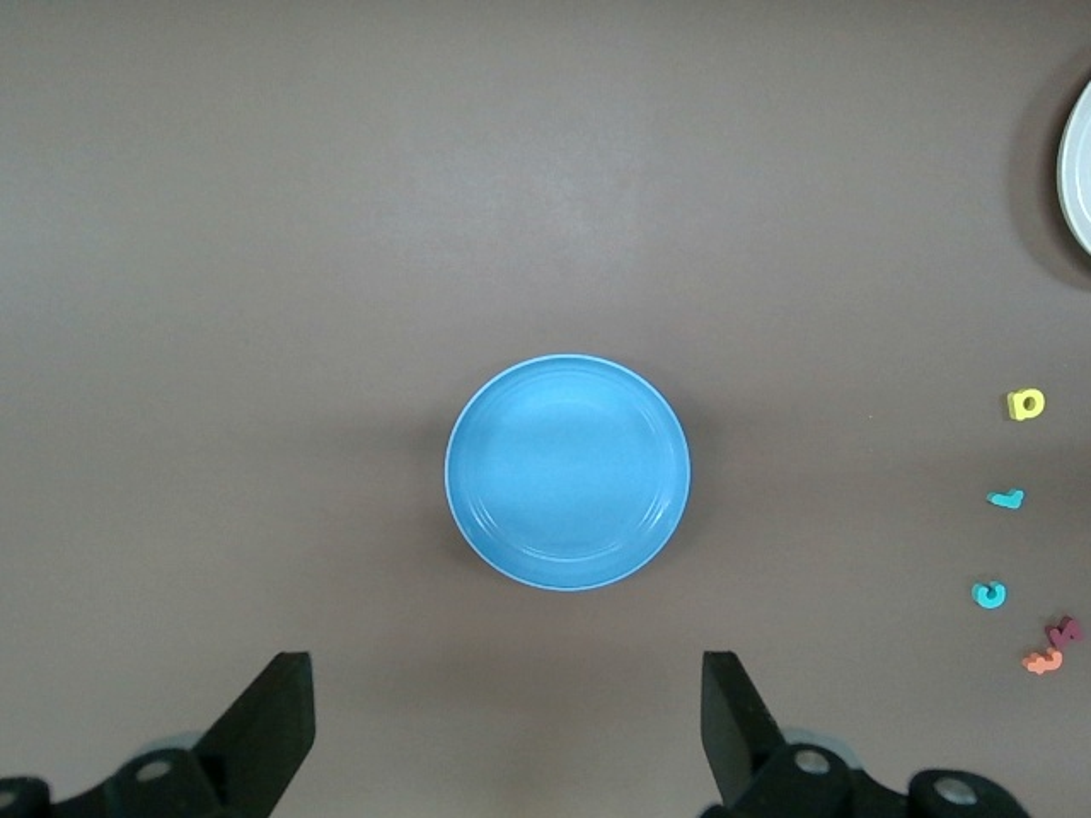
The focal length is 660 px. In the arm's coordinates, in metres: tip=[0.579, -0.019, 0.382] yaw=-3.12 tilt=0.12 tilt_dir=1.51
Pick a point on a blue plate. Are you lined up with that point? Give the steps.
Blue plate: at (566, 450)
Where the gripper would land: (542, 395)
Error right in the picture ~ 0.019 m
Error up in the picture ~ -0.046 m
Picture right, in the arm's axes = (cos(yaw), sin(yaw)) = (cos(-3.12), sin(-3.12)) = (-1.000, -0.022)
Picture up, in the arm's axes = (-sin(yaw), cos(yaw)) = (0.022, -1.000)
Move = error right * picture right + error up * picture up = 0.019 * (-1.000, -0.022) + (-0.046) * (0.022, -1.000) = (-0.020, 0.046) m
Target = tip + move = (0.579, -0.019) + (-0.020, 0.046) = (0.559, 0.027) m
Length of the move = sqrt((-0.020)**2 + 0.046**2) = 0.050 m
Lined up (within 0.02 m)? 0.050 >= 0.02, so no
